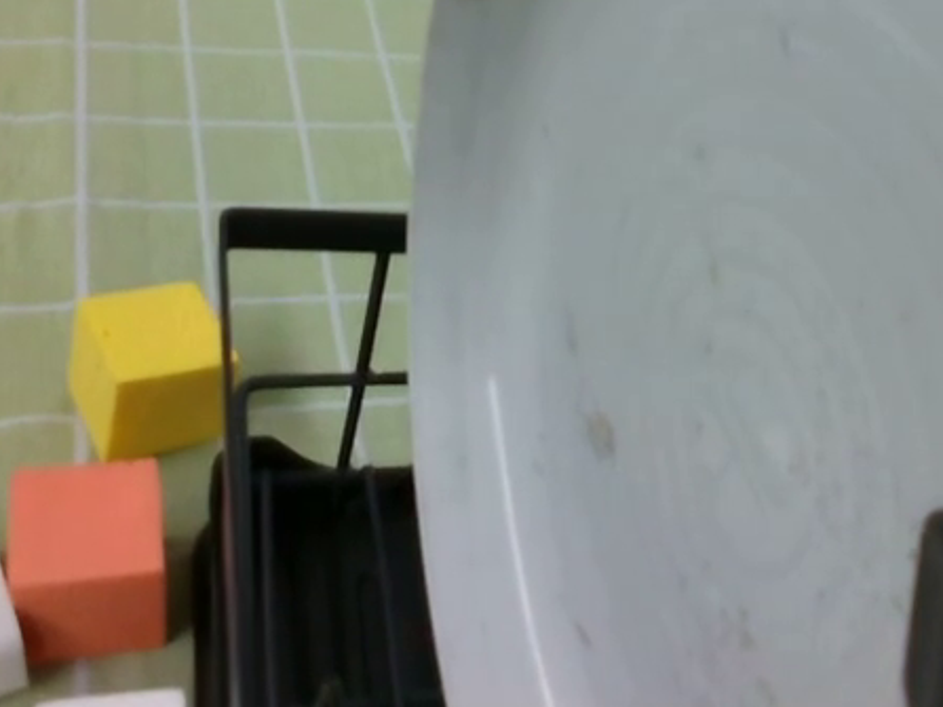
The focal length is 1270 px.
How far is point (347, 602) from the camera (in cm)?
32.3
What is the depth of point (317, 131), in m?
0.50
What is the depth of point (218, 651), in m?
0.32
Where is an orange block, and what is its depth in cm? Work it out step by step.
Position in the image: (87, 575)
Edge pixels: (78, 466), (94, 656)
Size in pixels = sqrt((94 - 78)^2 + (656 - 466)^2) = 191 px
Actual size: about 4.7 cm
Distance = focal length * actual size / size in pixels = 1270 * 4.7 / 191 = 31.3 cm
